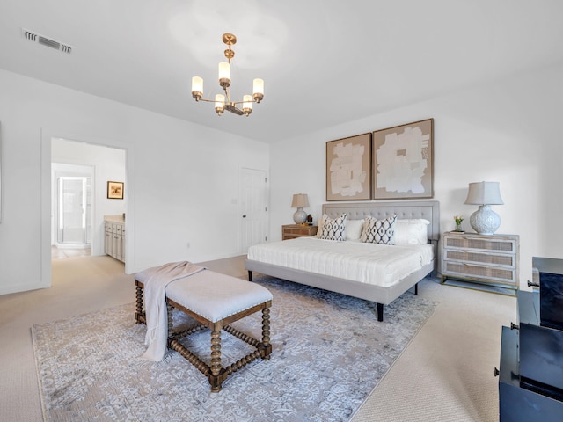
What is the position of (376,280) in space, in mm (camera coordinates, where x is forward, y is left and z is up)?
(2572, -943, -689)

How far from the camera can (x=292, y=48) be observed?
274 centimetres

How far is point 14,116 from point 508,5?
18.1ft

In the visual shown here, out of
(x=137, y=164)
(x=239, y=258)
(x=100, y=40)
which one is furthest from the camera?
(x=239, y=258)

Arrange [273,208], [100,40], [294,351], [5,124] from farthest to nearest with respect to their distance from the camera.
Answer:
[273,208] > [5,124] > [100,40] > [294,351]

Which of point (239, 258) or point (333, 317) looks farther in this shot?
point (239, 258)

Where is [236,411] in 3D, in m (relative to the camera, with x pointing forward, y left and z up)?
(1.41, 0.25, -1.10)

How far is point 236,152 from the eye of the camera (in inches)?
235

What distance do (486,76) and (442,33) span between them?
1.43 meters

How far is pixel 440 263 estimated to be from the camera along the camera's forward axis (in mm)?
3990

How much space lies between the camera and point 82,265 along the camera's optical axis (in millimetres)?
4996

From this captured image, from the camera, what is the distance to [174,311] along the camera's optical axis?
2.80 m

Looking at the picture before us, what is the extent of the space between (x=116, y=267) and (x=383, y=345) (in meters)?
4.73

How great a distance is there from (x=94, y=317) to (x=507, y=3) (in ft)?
15.5

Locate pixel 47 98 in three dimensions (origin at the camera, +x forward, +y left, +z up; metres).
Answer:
(3.53, 3.21, 1.54)

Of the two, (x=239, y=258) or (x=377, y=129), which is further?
(x=239, y=258)

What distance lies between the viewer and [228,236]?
584cm

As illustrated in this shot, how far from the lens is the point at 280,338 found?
87.0 inches

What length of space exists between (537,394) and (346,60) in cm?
315

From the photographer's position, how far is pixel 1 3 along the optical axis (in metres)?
2.17

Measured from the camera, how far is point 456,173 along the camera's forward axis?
392 cm

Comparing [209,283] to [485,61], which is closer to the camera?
[209,283]

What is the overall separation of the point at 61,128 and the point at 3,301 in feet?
7.59
